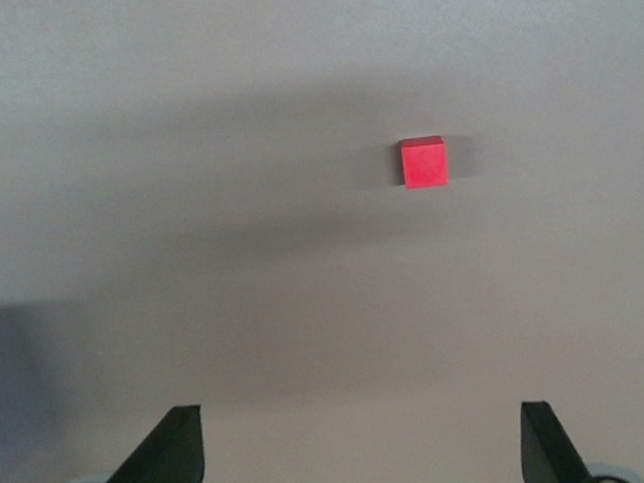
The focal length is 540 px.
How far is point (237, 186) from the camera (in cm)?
48.0
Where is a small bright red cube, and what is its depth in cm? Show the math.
Pixel: (424, 157)
Edge pixels: (421, 137), (427, 187)
Apparent span = sqrt((427 - 421)^2 + (187 - 137)^2) = 50 px
Physical span ≈ 4.3 cm
Distance from the camera = focal length * physical span / apparent span = 540 * 4.3 / 50 = 46.4 cm
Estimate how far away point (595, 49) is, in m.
0.446
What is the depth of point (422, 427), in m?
0.567
